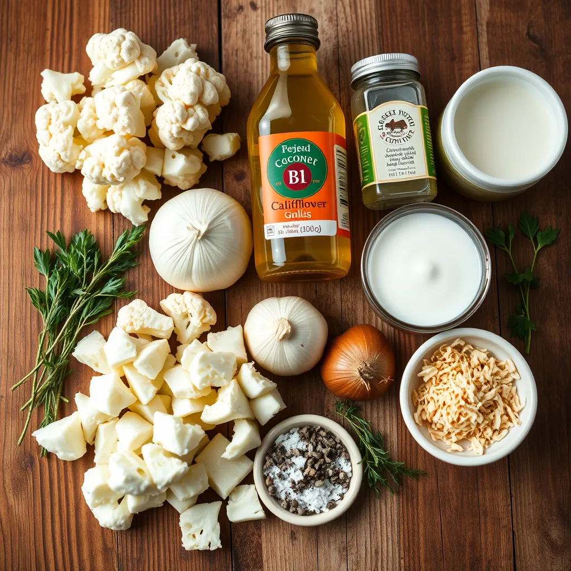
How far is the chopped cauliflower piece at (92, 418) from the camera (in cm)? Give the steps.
Opposite edges: (76, 393), (107, 421)
Actual size: about 3.1 cm
Apparent size = sqrt((107 - 76)^2 + (421 - 393)^2) = 42 px
Focal length: about 940 px
Depth = focal length * actual size / apparent size = 940 * 3.1 / 42 = 69.4 cm
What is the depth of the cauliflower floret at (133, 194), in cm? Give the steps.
Opposite edges: (148, 171), (122, 215)
Actual size: about 3.9 cm
Apparent size = sqrt((148 - 122)^2 + (215 - 171)^2) = 51 px
Depth = focal length * actual size / apparent size = 940 * 3.9 / 51 = 71.9 cm
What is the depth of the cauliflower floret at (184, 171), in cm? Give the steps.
Opposite edges: (162, 168), (206, 168)
Actual size: about 3.4 cm
Apparent size = 206 - 162 = 44 px
Depth = focal length * actual size / apparent size = 940 * 3.4 / 44 = 72.6 cm
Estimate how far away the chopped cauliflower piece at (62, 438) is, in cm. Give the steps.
Opposite edges: (32, 435), (78, 413)
Actual size: about 3.9 cm
Apparent size = sqrt((78 - 32)^2 + (435 - 413)^2) = 51 px
Depth = focal length * actual size / apparent size = 940 * 3.9 / 51 = 71.9 cm
